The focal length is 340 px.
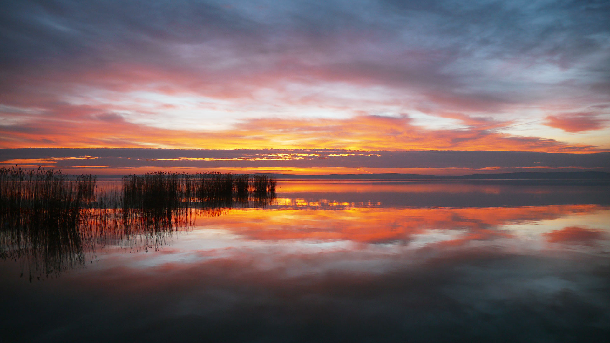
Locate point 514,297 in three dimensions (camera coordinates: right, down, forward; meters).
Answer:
(2.35, 1.41, 3.82)

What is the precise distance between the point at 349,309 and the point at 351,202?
41.5 ft

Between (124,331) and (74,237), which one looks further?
(74,237)

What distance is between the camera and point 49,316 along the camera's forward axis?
3.37 meters

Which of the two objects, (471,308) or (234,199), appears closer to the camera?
(471,308)

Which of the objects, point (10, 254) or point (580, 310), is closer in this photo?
point (580, 310)

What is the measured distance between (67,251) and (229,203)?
1018 centimetres

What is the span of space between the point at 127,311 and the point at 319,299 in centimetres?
197

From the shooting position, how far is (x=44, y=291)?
4.06 metres

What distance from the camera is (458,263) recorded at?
17.1 ft

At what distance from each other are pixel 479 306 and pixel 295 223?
6.19 m

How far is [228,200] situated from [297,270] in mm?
13257

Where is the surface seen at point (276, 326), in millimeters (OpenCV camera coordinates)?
(-258, 1421, 3131)

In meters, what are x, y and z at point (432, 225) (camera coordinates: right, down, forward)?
(3.37, 1.42, 9.04)

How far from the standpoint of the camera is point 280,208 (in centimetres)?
1339

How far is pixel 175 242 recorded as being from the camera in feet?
22.4

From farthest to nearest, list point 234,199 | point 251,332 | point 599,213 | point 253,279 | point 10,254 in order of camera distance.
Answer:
point 234,199 → point 599,213 → point 10,254 → point 253,279 → point 251,332

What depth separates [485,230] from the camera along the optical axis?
27.1 ft

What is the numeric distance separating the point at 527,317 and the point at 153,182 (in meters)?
12.7

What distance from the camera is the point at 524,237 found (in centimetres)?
736

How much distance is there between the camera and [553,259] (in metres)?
5.49

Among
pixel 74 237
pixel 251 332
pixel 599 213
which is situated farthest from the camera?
pixel 599 213

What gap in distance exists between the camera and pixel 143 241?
22.6 ft
